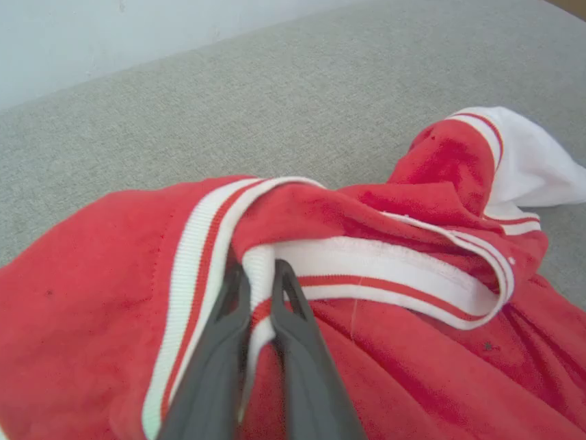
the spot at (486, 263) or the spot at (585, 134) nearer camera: The spot at (486, 263)
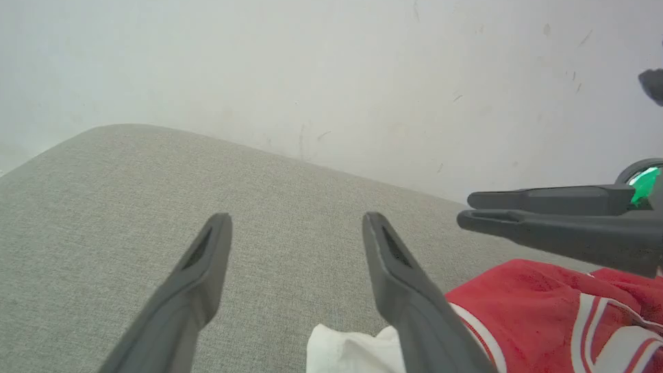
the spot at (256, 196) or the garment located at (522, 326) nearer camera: The garment located at (522, 326)
